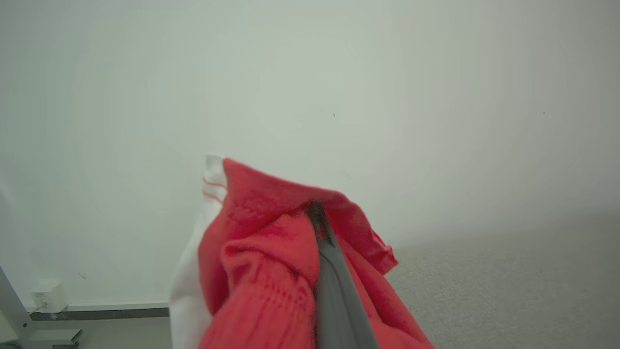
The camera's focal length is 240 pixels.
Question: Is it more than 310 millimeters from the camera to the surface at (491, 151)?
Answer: Yes.

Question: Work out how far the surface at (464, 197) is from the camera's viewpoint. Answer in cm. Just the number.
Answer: 66.4

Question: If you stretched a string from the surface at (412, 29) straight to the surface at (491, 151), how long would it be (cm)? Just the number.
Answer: 37.5

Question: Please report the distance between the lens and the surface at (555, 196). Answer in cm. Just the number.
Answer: 65.2

